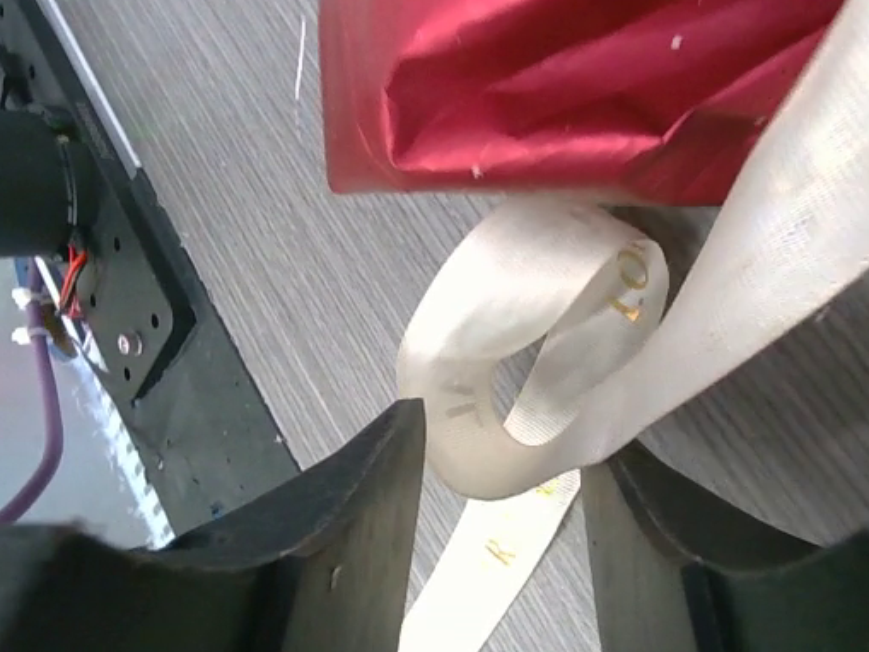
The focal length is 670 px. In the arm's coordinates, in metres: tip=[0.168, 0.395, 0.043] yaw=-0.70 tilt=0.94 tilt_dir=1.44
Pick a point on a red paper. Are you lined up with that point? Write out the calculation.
Red paper: pixel (608, 65)
Spot straight below the gripper: (507, 419)
Gap right in the picture ≈ 0.044 m
Gap up in the picture ≈ 0.063 m
Picture right, in the arm's axes = (cos(yaw), sin(yaw)) = (cos(-0.70), sin(-0.70)) = (0.765, -0.644)
Picture up, in the arm's axes = (-sin(yaw), cos(yaw)) = (0.644, 0.765)
Move = gap right × picture right + gap up × picture up = 0.044 × (0.765, -0.644) + 0.063 × (0.644, 0.765) = (0.074, 0.020) m
New position = tip + move = (0.168, 0.395) + (0.074, 0.020) = (0.242, 0.415) m
Distance to move = √(0.074² + 0.020²) = 0.077 m
Lined up (within 0.02 m)? 0.077 ≥ 0.02, so no
